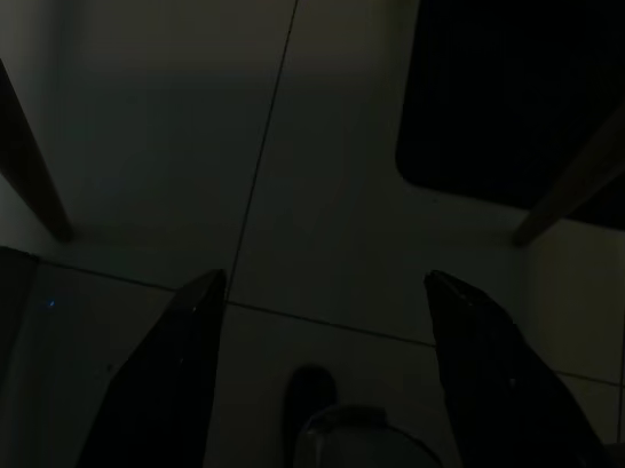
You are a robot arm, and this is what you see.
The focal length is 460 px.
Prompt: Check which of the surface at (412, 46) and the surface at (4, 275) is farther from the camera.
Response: The surface at (412, 46)

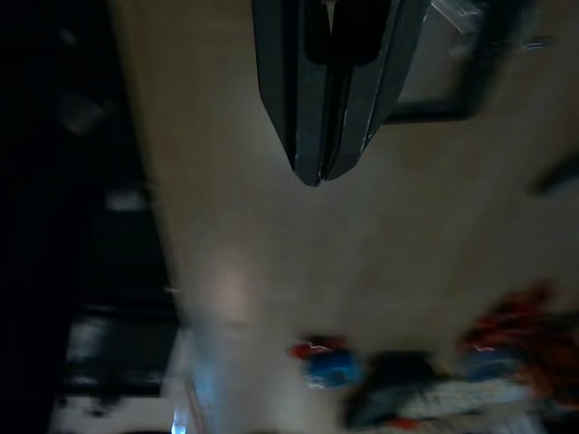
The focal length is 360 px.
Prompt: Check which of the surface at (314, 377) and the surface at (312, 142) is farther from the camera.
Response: The surface at (314, 377)

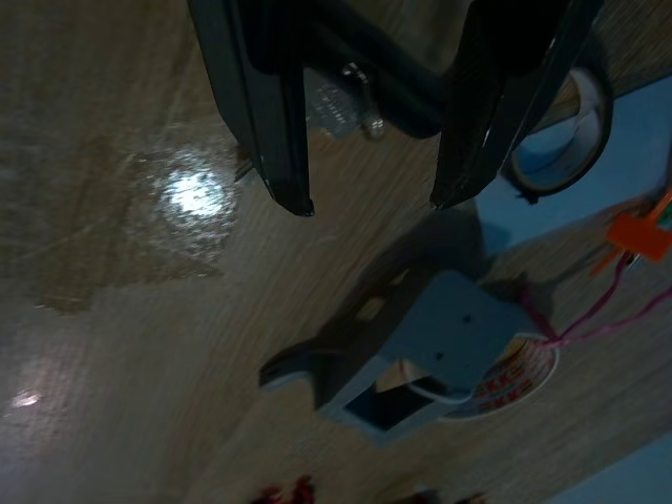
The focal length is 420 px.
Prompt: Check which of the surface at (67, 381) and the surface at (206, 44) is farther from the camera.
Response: The surface at (67, 381)

